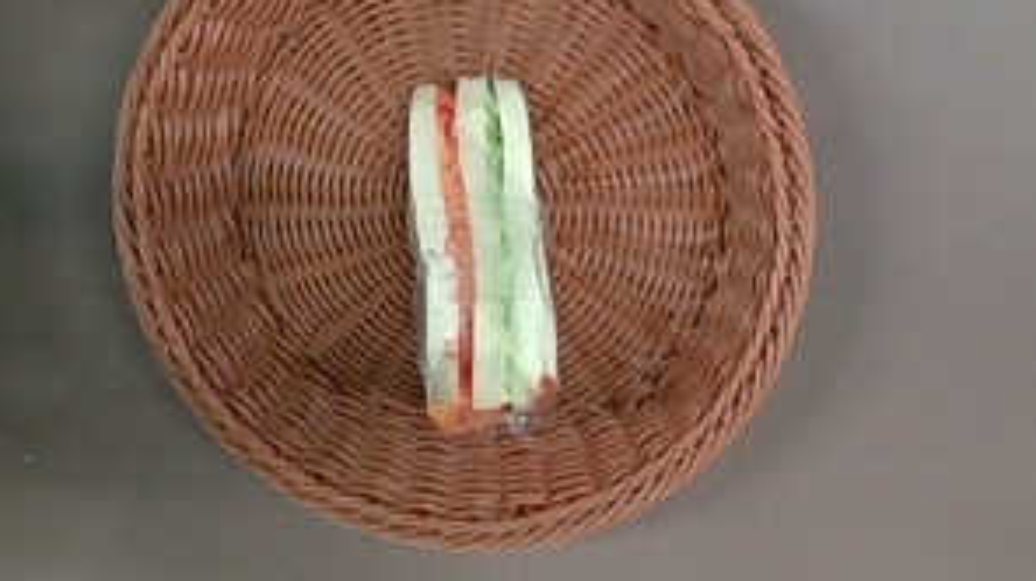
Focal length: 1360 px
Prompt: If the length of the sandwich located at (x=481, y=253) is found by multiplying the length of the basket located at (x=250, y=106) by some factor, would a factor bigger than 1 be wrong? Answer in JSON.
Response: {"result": "yes"}

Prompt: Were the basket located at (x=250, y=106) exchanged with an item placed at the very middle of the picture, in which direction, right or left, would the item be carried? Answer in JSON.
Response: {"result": "left"}

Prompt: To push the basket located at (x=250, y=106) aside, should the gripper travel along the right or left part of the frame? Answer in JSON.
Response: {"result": "left"}

